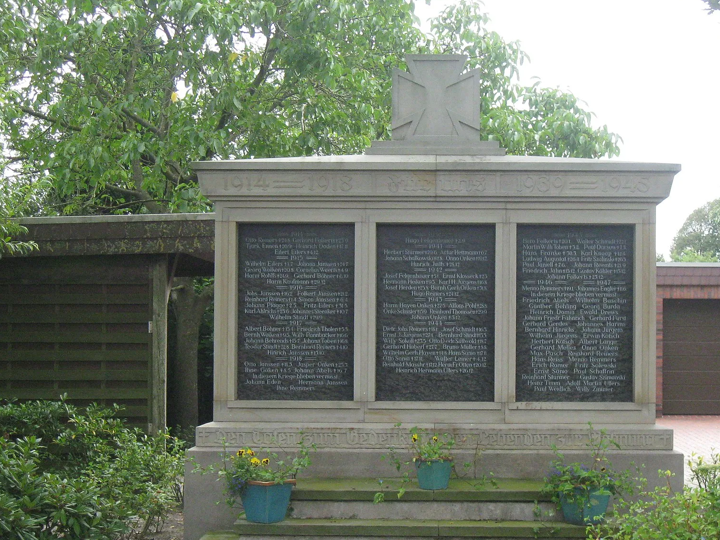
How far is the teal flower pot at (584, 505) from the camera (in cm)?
655.1
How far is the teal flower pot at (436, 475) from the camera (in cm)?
676.6
